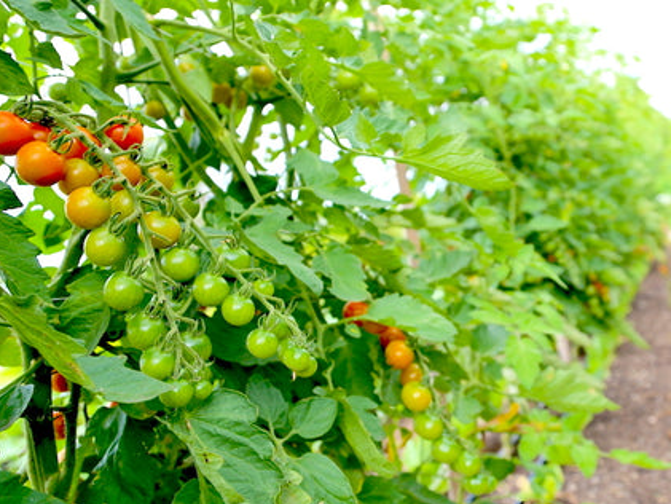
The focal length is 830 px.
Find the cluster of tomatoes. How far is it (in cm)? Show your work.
Position in the image: (150, 252)
Opposite edges: (7, 112), (297, 374)
Apparent span = √((297 − 7)² + (374 − 112)²) = 391 px
True span ≈ 21.1 cm
Distance = focal length × true span / apparent span = 830 × 21.1 / 391 = 44.8 cm
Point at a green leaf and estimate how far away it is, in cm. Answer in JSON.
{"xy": [235, 461], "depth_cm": 43.5}
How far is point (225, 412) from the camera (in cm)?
45.1
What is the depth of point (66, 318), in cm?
46.9
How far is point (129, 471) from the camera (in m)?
0.51
